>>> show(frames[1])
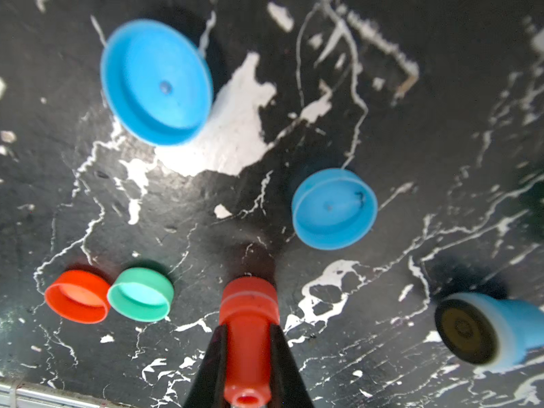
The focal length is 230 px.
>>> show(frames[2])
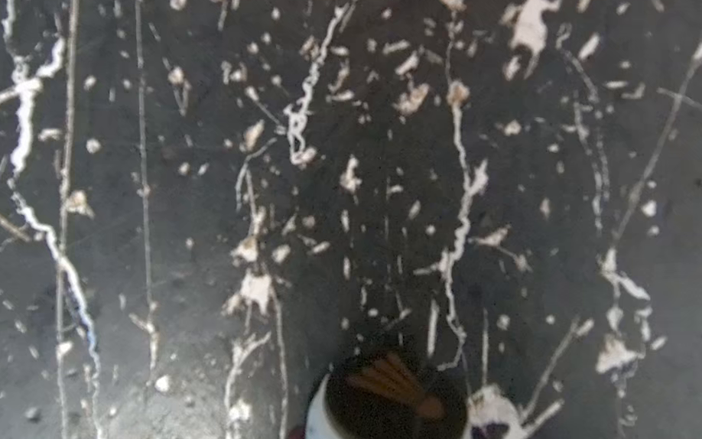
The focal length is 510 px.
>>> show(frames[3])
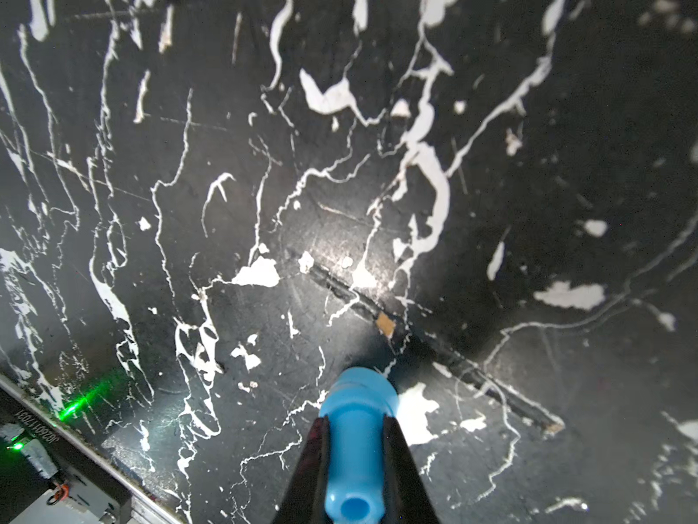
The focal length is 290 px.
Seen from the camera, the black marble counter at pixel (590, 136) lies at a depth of 0.061 m.
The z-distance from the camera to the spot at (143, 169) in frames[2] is 0.096 m.
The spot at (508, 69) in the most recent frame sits 0.063 m from the camera.
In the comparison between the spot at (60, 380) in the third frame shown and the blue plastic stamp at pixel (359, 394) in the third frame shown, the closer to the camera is the blue plastic stamp at pixel (359, 394) in the third frame shown.
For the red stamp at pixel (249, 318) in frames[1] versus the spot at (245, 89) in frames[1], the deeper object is the red stamp at pixel (249, 318) in frames[1].
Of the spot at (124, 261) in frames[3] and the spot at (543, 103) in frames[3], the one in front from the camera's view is the spot at (543, 103) in frames[3].
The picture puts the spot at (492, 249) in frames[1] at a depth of 0.097 m.
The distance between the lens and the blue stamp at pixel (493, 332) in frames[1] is 0.101 m.
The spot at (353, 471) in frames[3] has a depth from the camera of 0.073 m.
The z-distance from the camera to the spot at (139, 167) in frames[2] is 0.096 m.
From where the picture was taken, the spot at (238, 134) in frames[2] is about 0.094 m away.
